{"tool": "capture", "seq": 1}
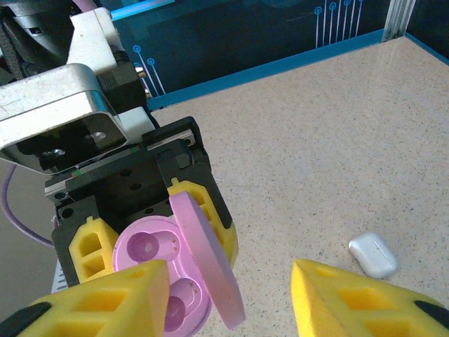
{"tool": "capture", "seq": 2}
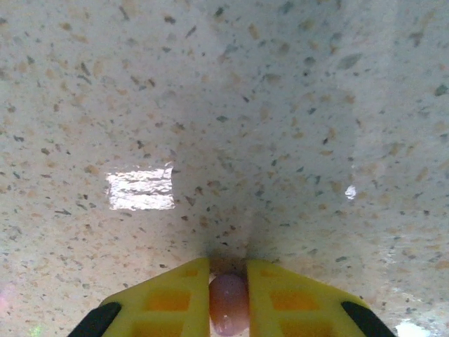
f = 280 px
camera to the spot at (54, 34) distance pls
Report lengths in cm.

Approximately 6.2 cm

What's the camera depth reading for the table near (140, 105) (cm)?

Approximately 6.8 cm

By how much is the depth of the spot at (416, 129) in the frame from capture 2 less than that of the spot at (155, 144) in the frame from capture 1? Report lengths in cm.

10.4 cm

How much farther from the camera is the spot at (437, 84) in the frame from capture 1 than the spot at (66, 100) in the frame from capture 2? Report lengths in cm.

48.9 cm

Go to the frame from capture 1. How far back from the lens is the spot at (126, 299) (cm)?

Approximately 6.5 cm

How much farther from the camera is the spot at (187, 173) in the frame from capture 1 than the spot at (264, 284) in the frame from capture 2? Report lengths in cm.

8.0 cm

